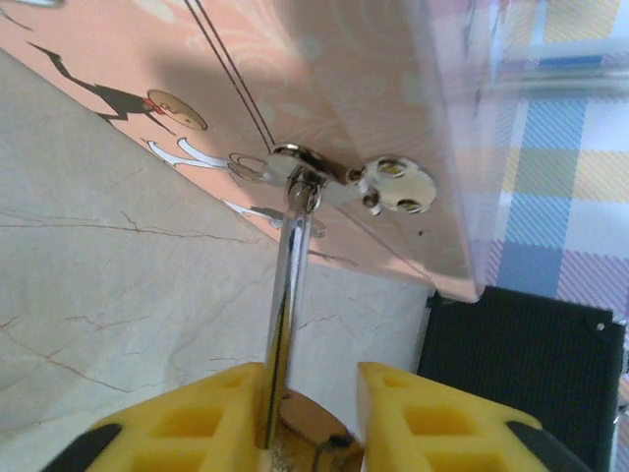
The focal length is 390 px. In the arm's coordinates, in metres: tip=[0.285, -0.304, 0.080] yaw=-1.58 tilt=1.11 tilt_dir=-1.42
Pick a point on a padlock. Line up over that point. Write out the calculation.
Padlock: pixel (279, 334)
Where the gripper would land: (139, 326)
Gap right in the image ≈ -0.011 m (measured in the arm's xy plane; from this camera angle, the point appears right of the landing spot)
Gap up in the image ≈ 0.020 m (measured in the arm's xy plane; from this camera angle, the point appears below the landing spot)
Image right, in the arm's axes = (cos(yaw), sin(yaw)) = (cos(-1.58), sin(-1.58)) = (-0.009, -1.000)
Image up, in the arm's axes = (-sin(yaw), cos(yaw)) = (1.000, -0.009)
Move = gap right * image right + gap up * image up = -0.011 * (-0.009, -1.000) + 0.020 * (1.000, -0.009) = (0.020, 0.011) m
Target = tip + move = (0.285, -0.304) + (0.020, 0.011) = (0.305, -0.293) m
Distance to move = sqrt(0.020^2 + 0.011^2) = 0.023 m
Lined up before moving (within 0.02 m)? 0.023 >= 0.02, so no
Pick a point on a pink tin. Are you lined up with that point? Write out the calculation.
Pink tin: pixel (373, 88)
Where the gripper would land: (139, 326)
Gap right in the image ≈ -0.016 m (measured in the arm's xy plane; from this camera angle, the point appears right of the landing spot)
Gap up in the image ≈ 0.065 m
Image right, in the arm's axes = (cos(yaw), sin(yaw)) = (cos(-1.58), sin(-1.58)) = (-0.009, -1.000)
Image up, in the arm's axes = (-sin(yaw), cos(yaw)) = (1.000, -0.009)
Move = gap right * image right + gap up * image up = -0.016 * (-0.009, -1.000) + 0.065 * (1.000, -0.009) = (0.065, 0.015) m
Target = tip + move = (0.285, -0.304) + (0.065, 0.015) = (0.350, -0.289) m
Distance to move = sqrt(0.065^2 + 0.015^2) = 0.067 m
Lined up (within 0.02 m)? 0.067 >= 0.02, so no
